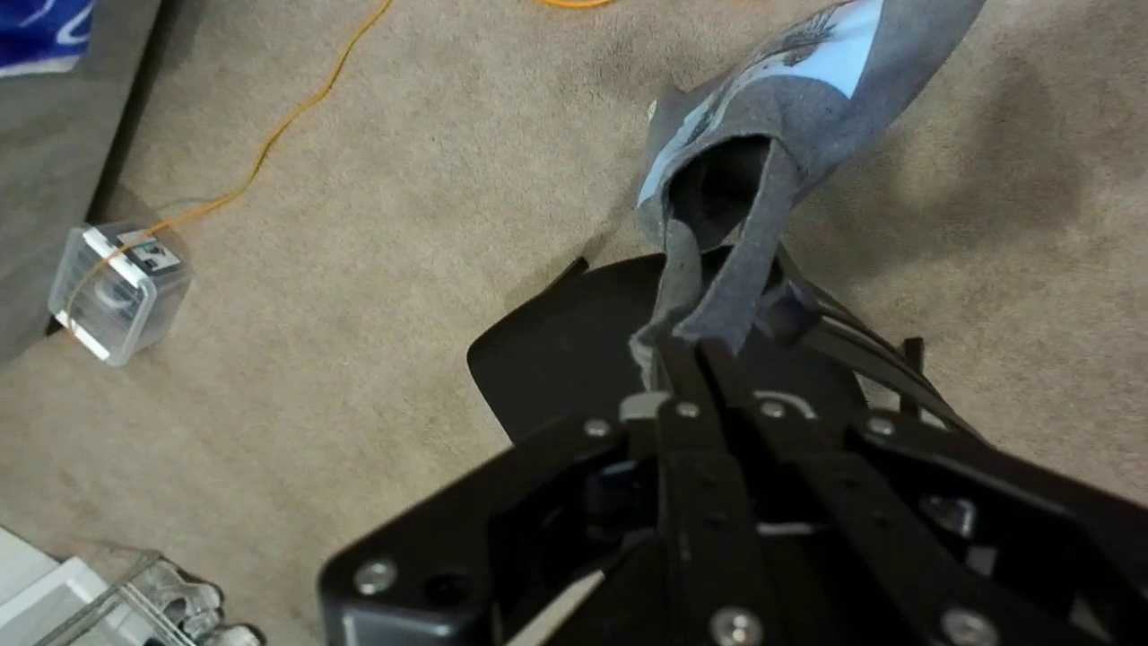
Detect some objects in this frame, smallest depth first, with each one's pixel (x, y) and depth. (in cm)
- blue plastic bag: [37, 36]; 86.7 cm
- clear plastic container: [118, 291]; 156.9 cm
- clear plastic container: [147, 600]; 209.0 cm

